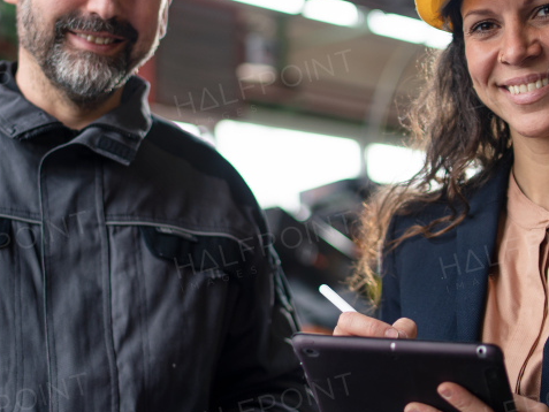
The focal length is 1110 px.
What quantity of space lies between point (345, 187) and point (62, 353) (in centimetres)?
329

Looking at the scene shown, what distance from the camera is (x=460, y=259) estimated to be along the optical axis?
141cm

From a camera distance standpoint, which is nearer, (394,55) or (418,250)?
(418,250)

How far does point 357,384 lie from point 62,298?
18.9 inches

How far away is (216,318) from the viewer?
1.57 m

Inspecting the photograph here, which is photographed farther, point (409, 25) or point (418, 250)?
point (409, 25)

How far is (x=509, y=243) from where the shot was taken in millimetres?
1425

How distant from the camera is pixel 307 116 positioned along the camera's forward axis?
7868 millimetres

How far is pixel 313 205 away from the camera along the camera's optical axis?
4690 millimetres

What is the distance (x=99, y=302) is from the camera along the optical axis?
1.48 m

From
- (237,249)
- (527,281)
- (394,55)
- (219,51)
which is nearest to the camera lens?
(527,281)

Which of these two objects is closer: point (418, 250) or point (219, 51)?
point (418, 250)

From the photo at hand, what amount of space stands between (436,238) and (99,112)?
0.53 meters

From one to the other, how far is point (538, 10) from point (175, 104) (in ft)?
16.4

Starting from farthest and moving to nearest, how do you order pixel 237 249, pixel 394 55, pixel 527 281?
pixel 394 55 > pixel 237 249 > pixel 527 281

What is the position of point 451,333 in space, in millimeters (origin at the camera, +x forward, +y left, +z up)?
(1377, -213, -154)

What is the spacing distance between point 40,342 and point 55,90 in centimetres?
37

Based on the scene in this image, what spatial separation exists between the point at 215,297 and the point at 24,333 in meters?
0.28

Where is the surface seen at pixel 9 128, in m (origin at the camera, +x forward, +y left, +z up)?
(1.54, 0.37, 0.11)

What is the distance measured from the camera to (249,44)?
6.77 meters

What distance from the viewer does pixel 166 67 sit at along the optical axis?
6.25 metres

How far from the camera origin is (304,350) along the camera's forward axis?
45.4 inches

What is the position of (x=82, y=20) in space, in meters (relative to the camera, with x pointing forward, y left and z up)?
(1.52, 0.27, 0.26)
